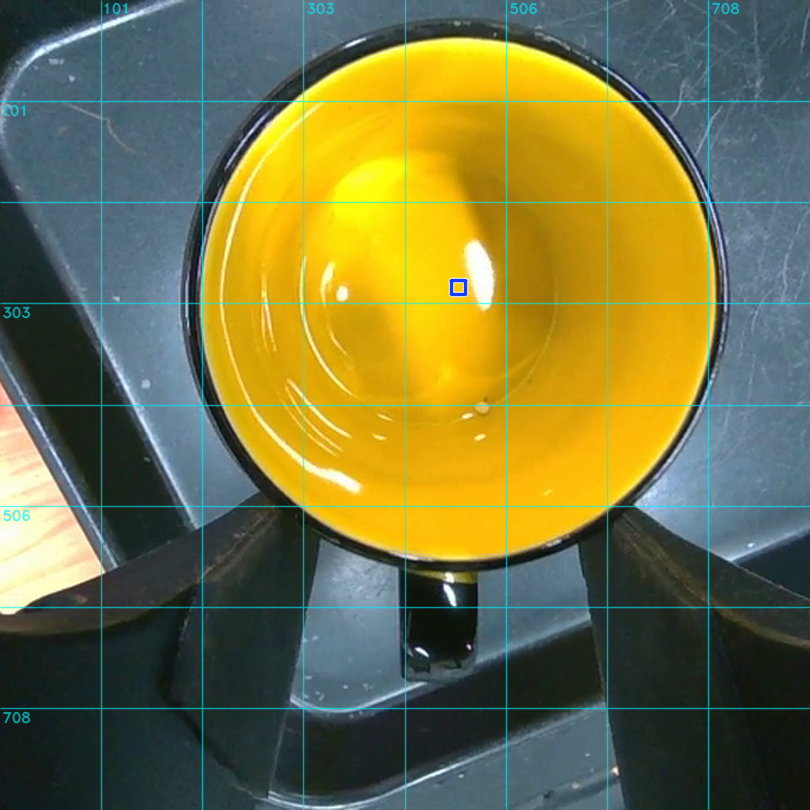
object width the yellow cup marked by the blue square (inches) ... 3
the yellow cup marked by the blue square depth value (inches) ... 6
